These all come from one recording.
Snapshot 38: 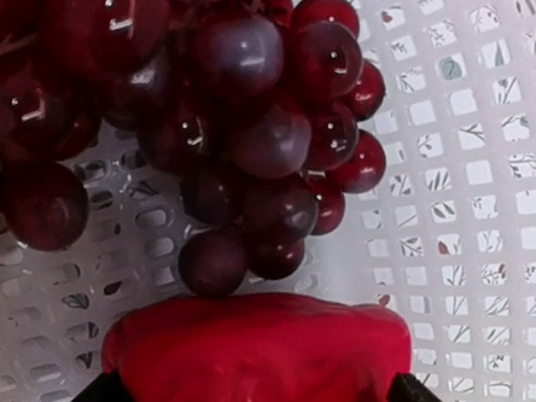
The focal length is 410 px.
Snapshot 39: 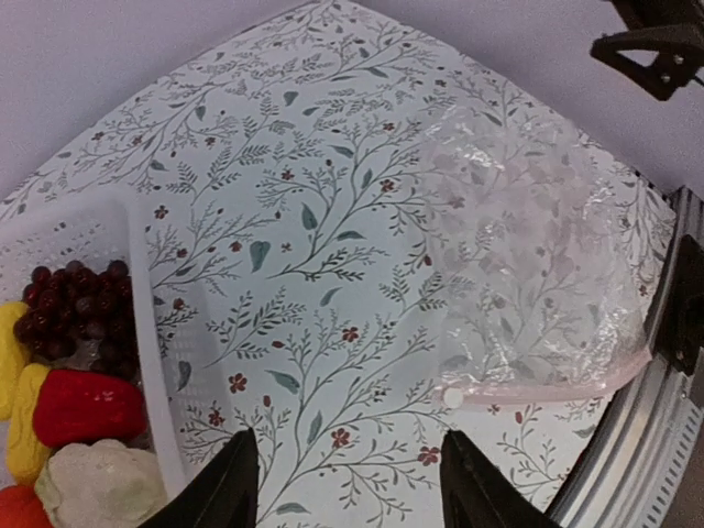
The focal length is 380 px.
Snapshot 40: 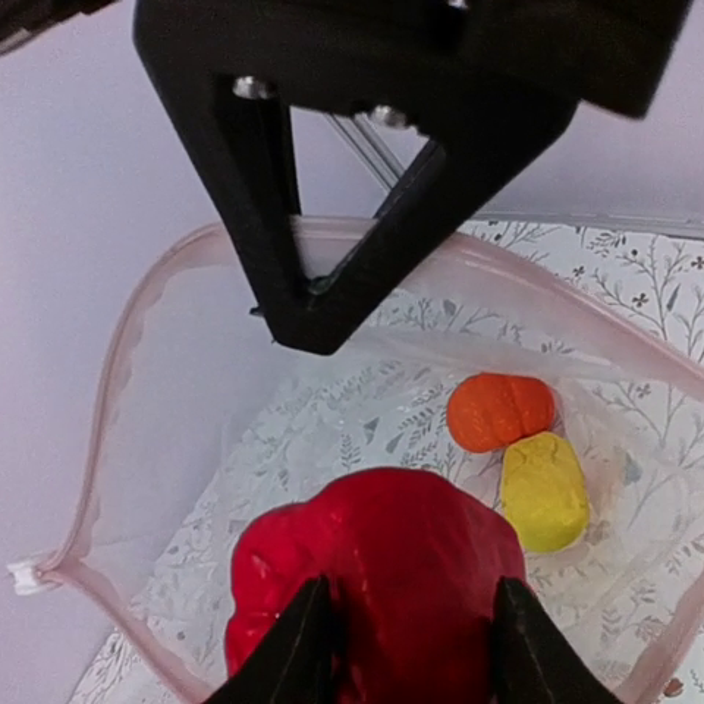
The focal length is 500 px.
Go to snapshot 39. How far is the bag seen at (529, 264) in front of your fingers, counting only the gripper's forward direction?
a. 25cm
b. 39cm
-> a. 25cm
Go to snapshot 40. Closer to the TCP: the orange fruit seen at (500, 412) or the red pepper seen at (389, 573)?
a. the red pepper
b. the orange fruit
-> a. the red pepper
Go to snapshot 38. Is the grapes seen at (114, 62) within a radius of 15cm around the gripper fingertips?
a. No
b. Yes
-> b. Yes
